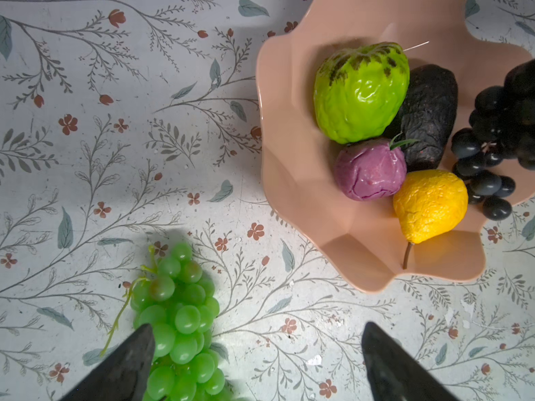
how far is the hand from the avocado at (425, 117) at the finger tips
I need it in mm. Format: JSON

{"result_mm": 212}

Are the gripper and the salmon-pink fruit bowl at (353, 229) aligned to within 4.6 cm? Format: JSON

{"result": false}

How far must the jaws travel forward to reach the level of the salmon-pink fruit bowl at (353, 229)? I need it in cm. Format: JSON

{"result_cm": 12.2}

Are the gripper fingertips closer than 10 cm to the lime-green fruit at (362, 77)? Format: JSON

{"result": false}

